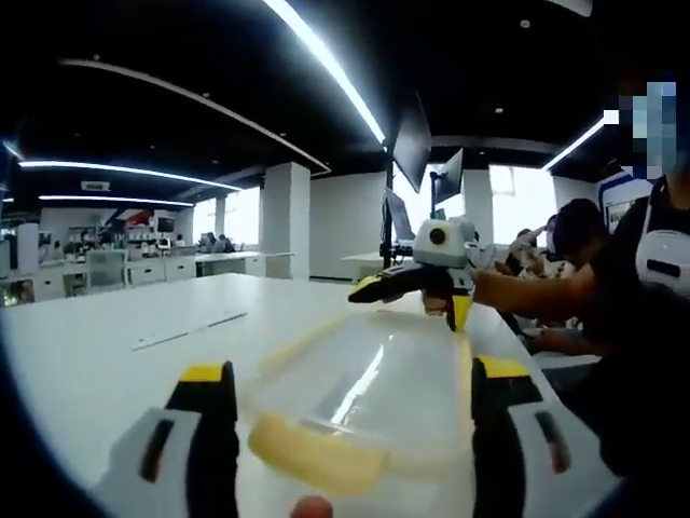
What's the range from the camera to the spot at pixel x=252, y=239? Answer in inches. Looks like 218.1 inches.
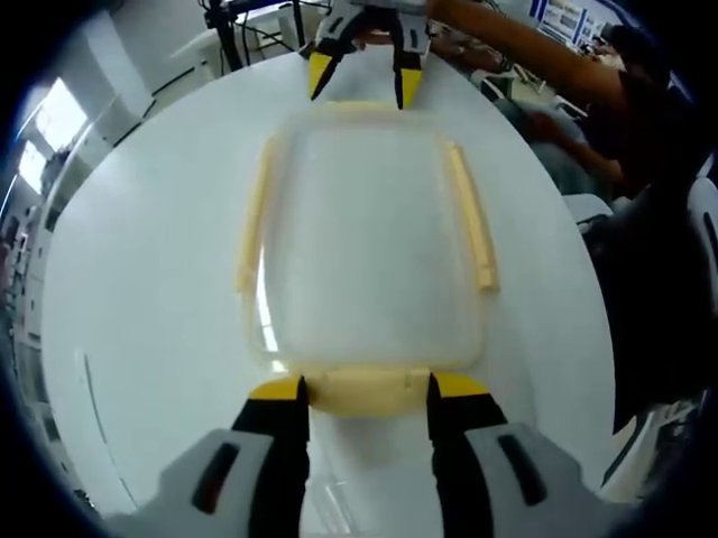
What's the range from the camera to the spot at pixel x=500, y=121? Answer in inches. Looks like 7.5 inches.
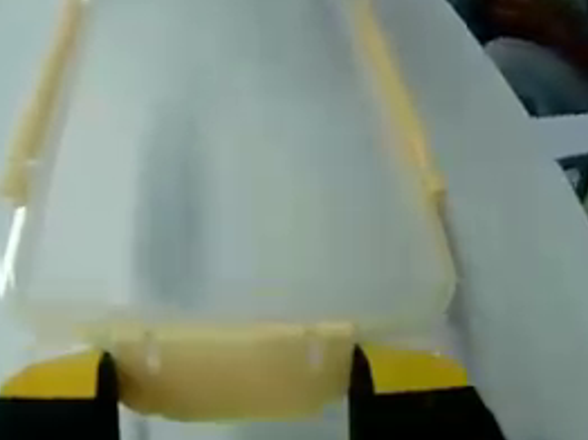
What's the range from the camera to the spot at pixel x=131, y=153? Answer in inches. Looks like 10.0 inches.
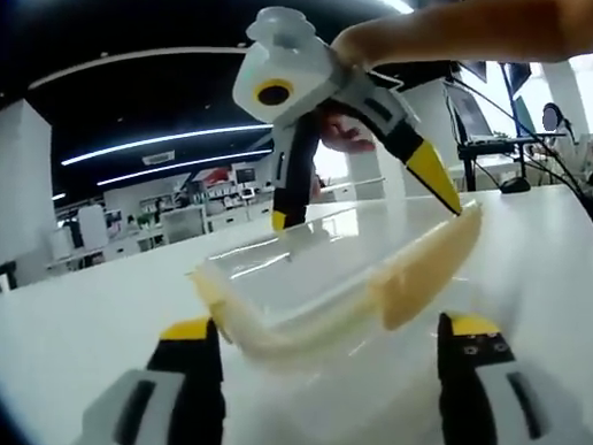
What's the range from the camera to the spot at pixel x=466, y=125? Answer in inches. Looks like 23.6 inches.
